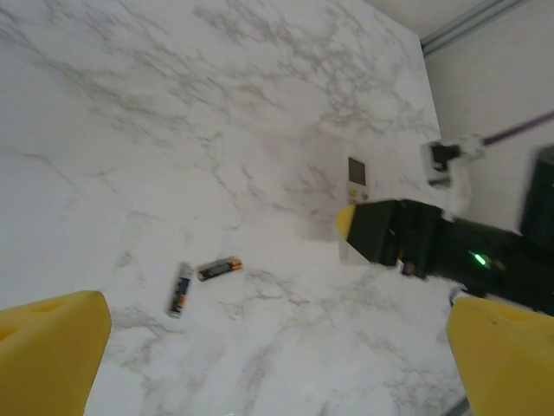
Query: Should the end effector go left or right so it's aligned with the battery @ <185, 270>?
Result: left
